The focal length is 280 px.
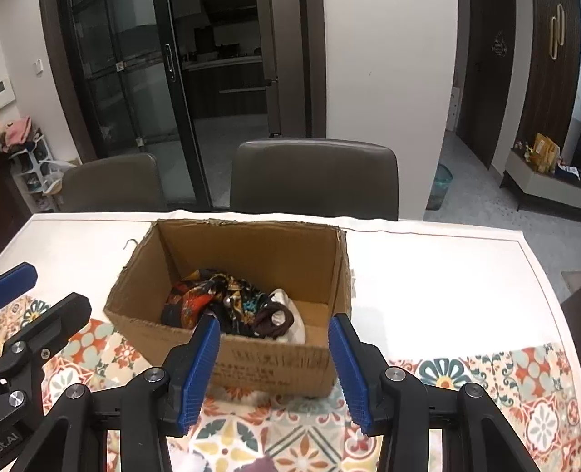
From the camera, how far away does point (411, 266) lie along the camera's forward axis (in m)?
0.451

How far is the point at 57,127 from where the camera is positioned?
1254mm

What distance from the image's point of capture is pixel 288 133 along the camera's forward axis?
1.504 metres

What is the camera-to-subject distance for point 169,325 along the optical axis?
30.5 cm

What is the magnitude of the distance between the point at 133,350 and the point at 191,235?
0.665 ft

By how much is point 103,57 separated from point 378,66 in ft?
4.794

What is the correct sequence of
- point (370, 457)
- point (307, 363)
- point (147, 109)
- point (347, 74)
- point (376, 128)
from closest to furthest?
1. point (307, 363)
2. point (370, 457)
3. point (347, 74)
4. point (376, 128)
5. point (147, 109)

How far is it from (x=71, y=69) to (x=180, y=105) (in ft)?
2.765

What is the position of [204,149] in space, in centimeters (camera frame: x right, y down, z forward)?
(-84.3, -86.7, 258.3)

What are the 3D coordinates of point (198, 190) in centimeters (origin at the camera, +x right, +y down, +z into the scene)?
(-57.4, -28.8, 168.0)

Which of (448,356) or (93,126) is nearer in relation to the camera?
(448,356)

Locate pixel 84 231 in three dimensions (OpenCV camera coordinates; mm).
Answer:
(-511, -16, 561)

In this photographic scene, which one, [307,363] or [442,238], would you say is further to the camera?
[442,238]

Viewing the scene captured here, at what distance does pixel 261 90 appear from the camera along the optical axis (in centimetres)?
289.3

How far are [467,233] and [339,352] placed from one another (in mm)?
541

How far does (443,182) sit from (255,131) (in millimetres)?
1986

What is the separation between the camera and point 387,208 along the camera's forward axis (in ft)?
1.922

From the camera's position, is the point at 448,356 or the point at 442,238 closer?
the point at 448,356

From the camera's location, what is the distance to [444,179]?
61.79 inches

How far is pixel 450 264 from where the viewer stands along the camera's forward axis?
0.450m

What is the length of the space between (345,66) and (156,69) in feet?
3.149

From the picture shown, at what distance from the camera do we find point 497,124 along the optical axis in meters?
1.988

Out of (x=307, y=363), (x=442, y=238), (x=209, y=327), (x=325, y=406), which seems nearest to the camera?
(x=209, y=327)
